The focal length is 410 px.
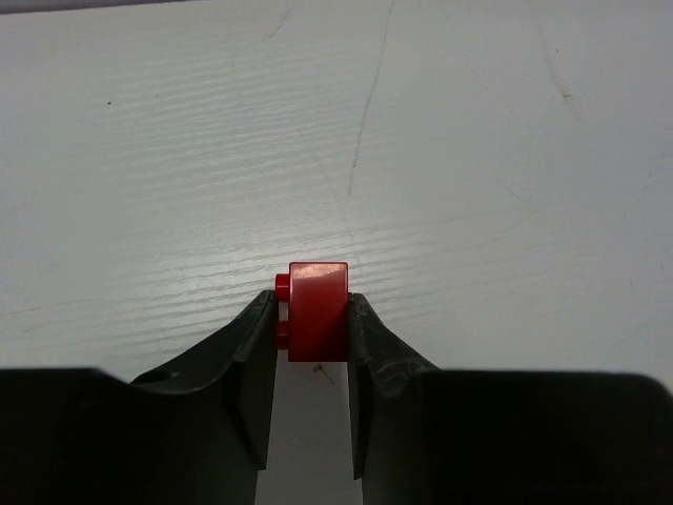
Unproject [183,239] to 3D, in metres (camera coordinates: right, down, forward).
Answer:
(-0.057, -0.007, 0.163)

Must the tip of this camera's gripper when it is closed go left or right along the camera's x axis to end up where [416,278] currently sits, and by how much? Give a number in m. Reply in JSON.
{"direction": "right", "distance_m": 0.042}

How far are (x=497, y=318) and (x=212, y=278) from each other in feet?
0.389

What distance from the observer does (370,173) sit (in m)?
0.177

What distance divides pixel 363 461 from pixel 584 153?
0.180 meters

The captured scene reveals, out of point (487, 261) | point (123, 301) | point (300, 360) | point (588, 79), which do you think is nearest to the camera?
point (300, 360)

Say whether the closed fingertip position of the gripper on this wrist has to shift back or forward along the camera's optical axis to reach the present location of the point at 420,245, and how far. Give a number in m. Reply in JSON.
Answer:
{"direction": "forward", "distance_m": 0.025}

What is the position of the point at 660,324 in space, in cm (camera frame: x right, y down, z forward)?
(14.8, 3.0, 18.2)

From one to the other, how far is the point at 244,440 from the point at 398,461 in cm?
4.5

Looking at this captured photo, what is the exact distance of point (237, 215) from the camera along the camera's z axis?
0.167 metres

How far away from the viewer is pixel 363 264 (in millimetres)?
170

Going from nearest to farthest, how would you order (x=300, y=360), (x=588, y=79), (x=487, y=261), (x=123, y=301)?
1. (x=300, y=360)
2. (x=123, y=301)
3. (x=487, y=261)
4. (x=588, y=79)

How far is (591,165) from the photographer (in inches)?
7.50

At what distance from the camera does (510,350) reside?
0.563 ft

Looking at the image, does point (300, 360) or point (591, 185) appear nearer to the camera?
point (300, 360)

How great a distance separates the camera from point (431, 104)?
0.185 m

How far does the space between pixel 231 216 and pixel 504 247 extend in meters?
0.117

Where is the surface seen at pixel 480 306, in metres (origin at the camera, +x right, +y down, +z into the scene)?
(0.064, 0.021, 0.173)

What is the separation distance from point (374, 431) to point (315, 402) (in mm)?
101

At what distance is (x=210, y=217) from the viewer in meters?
0.166

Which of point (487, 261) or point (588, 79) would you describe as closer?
point (487, 261)

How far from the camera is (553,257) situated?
0.181 metres

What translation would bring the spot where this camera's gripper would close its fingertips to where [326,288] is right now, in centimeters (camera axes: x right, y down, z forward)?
(0.5, -0.6, -1.5)

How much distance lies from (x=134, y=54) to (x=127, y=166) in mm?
50

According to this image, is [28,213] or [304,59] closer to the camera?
[28,213]

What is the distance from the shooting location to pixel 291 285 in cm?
13.4

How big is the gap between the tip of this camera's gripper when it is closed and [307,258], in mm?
24
